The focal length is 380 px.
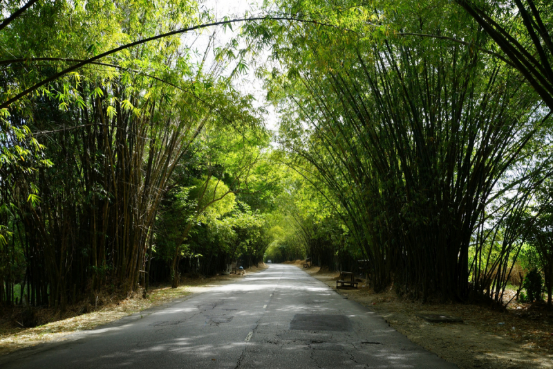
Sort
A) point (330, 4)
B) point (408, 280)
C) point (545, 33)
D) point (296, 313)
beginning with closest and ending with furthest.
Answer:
point (545, 33) → point (330, 4) → point (296, 313) → point (408, 280)

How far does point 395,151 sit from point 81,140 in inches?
272

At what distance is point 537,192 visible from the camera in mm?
8070

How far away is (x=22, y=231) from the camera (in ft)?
30.5

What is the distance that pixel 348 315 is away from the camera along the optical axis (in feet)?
24.8

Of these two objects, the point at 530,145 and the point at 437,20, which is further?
the point at 530,145

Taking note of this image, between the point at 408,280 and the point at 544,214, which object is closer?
the point at 544,214

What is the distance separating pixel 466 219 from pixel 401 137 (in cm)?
225

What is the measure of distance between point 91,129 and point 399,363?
7.31 metres

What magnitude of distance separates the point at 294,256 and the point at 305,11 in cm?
7410

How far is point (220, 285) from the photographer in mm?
16688

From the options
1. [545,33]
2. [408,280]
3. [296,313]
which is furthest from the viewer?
[408,280]

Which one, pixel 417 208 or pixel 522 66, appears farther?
pixel 417 208

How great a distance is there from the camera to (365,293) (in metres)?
12.6

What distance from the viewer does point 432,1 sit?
591 cm

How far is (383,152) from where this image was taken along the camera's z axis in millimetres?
8938

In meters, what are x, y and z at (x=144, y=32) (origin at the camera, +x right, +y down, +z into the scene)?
(-2.44, -2.81, 7.01)

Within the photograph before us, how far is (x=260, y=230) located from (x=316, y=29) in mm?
27212

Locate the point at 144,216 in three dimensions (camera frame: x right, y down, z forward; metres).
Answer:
(-3.41, 0.82, 9.84)

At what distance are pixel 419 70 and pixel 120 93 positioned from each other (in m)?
6.18

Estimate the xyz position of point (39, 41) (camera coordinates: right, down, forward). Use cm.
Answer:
(-306, -184, 490)

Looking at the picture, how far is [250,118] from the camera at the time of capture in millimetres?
5816

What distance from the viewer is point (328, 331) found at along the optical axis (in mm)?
5828
